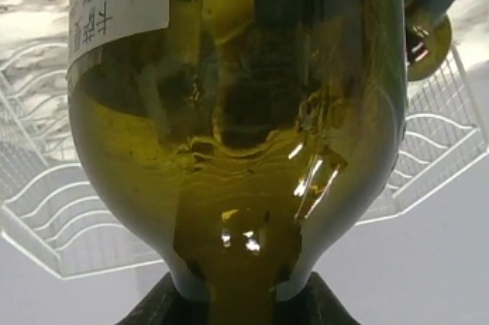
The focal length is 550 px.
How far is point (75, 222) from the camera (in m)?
0.663
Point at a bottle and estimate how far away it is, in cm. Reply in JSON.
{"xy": [238, 68], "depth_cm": 9.4}
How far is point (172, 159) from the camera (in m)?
0.098
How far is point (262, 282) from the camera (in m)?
0.106
